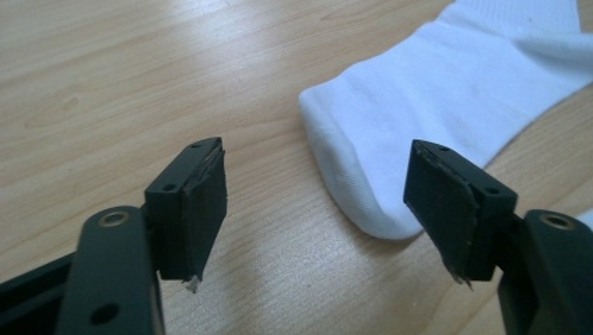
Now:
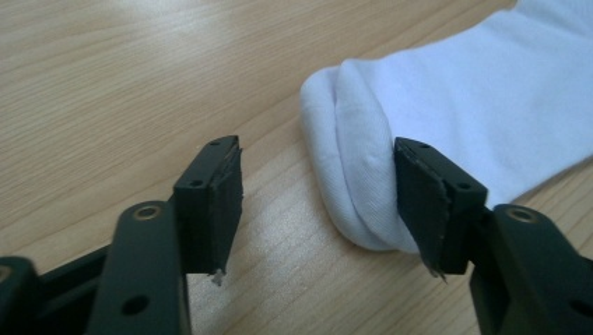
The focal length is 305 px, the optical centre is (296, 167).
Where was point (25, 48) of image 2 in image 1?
[191, 141]
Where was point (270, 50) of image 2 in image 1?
hidden
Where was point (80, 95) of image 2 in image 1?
[259, 210]
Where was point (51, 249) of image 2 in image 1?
out of view
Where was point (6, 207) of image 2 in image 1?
out of view
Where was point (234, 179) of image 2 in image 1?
on the gripper
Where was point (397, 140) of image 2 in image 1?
on the gripper
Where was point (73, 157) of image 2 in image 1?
[266, 299]
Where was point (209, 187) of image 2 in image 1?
on the gripper
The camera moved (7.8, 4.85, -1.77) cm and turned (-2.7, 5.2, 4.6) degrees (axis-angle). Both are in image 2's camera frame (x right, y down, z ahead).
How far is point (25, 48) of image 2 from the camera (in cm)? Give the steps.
Same point in image 1: (191, 141)
Lens distortion: small
With the camera's turn undone = (191, 141) rotated by (2.7, -5.2, -4.6) degrees = (156, 135)
Shift in x = 156 − 25 = 131 px
Pixels from centre = 156 − 296 = -140 px
Depth = (focal length × move right − pixels from centre × move ahead) ÷ shift = (305 × 7.8 − (-140) × (-1.77)) ÷ 131 = (2379 − 247.8) ÷ 131 = 2131.2 ÷ 131 = 16.3 cm
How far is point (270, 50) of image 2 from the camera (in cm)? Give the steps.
Same point in image 1: hidden, so can't triangulate
Depth ≈ 16.1 cm
